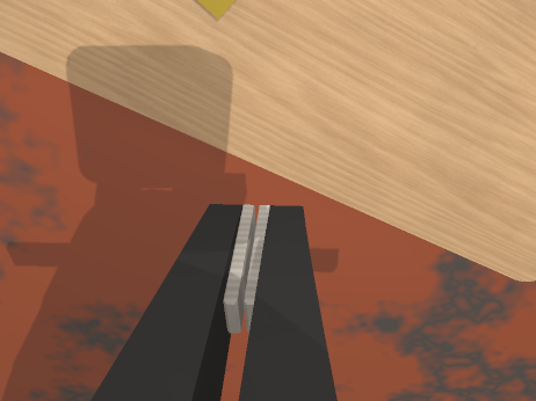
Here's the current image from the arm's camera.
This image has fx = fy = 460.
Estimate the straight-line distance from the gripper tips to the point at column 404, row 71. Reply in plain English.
Distance from the fingertips to the point at column 404, row 71: 7.2 cm.
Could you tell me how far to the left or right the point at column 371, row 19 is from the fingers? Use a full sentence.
The side-to-side move that centers the gripper on the point at column 371, row 19 is 2.7 cm right.
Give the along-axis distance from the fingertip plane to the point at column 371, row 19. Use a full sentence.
Along the tool axis, the point at column 371, row 19 sits beyond the tool tip by 6.1 cm.
